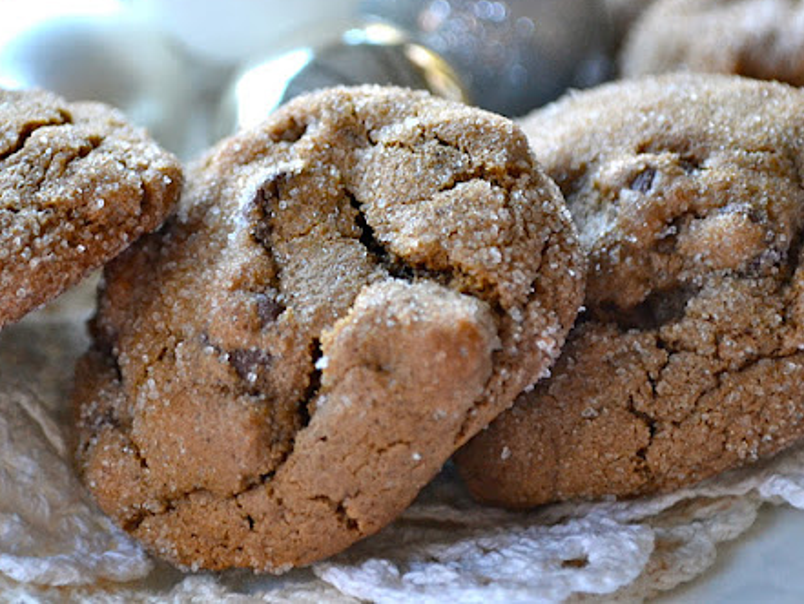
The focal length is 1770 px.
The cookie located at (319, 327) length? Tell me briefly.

Probably 7.4 cm.

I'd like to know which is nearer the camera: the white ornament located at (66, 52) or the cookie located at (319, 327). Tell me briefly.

The cookie is closer.

